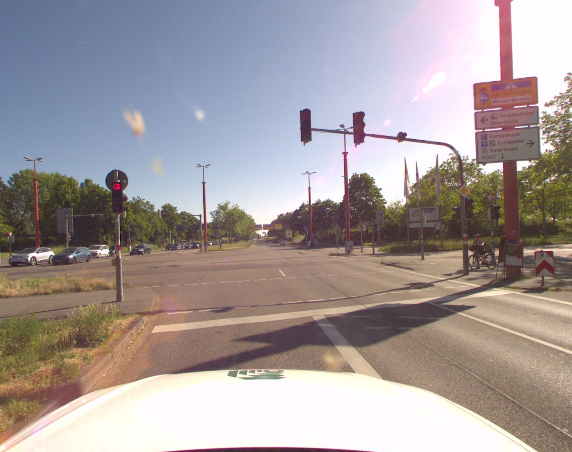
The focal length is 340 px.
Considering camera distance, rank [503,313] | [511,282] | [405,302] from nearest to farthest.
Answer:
[503,313] < [405,302] < [511,282]

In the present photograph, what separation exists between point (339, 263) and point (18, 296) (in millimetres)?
16453

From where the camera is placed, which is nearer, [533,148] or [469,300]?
[469,300]

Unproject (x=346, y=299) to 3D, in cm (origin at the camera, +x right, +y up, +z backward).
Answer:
(152, -185, -893)

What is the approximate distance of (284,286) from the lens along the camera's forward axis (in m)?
11.5

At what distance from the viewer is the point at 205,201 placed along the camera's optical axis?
49.8 m

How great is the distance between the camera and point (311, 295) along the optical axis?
30.6 feet

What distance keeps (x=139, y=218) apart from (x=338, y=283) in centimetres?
7398

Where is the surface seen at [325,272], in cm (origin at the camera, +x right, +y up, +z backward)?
(181, -217, -1642)

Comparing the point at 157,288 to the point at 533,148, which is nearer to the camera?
the point at 157,288

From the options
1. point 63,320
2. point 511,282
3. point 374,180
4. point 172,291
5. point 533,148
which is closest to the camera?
point 63,320

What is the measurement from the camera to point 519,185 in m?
49.0

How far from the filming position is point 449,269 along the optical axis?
55.1 feet

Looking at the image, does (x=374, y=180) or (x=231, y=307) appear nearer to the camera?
(x=231, y=307)

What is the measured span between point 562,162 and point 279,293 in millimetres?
29437

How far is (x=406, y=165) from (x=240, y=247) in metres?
31.3

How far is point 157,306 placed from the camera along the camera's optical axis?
25.9 feet

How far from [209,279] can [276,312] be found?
6.95 metres

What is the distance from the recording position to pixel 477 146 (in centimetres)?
1306

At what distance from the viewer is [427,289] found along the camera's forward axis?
10.7m

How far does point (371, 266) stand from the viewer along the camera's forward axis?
747 inches

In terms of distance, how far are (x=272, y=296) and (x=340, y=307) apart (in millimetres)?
2197

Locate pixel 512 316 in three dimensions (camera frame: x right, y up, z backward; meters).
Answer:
(4.28, -1.72, -6.97)
